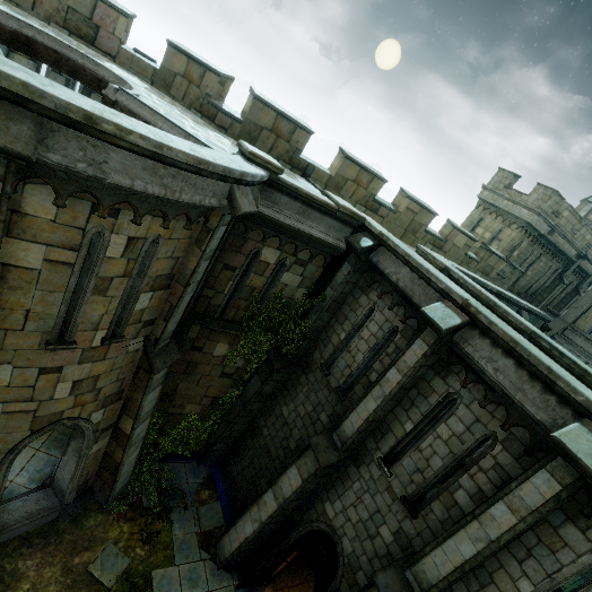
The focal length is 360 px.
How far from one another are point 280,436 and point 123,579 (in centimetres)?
551

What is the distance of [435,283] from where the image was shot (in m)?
8.39

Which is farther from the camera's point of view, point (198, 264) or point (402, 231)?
point (402, 231)

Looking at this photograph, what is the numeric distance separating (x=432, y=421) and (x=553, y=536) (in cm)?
273

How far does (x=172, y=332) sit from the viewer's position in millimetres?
8890

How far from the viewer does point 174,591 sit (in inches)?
377

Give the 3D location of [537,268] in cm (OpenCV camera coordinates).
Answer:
(1624, -186, 2521)

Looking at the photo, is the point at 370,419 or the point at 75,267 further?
the point at 370,419

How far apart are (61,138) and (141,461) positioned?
431 inches

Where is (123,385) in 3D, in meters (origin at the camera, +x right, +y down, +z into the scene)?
(-4.32, 2.24, 8.82)

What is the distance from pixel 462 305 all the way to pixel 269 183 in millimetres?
5172

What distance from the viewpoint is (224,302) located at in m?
10.5

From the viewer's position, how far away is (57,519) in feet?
31.8

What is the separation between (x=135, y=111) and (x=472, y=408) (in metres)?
9.19

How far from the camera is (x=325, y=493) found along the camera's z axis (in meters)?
9.67

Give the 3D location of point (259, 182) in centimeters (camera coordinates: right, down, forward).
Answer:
(-84, -253, 809)

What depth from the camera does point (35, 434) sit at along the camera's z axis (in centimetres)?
732

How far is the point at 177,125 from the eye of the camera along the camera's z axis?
7.30 meters

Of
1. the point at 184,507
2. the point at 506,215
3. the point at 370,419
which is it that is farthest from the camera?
the point at 506,215

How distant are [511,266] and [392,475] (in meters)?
18.1

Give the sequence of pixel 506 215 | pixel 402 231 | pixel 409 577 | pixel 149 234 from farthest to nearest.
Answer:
1. pixel 506 215
2. pixel 402 231
3. pixel 409 577
4. pixel 149 234

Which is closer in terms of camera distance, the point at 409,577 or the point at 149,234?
the point at 149,234

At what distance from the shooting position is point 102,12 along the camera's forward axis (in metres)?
10.7
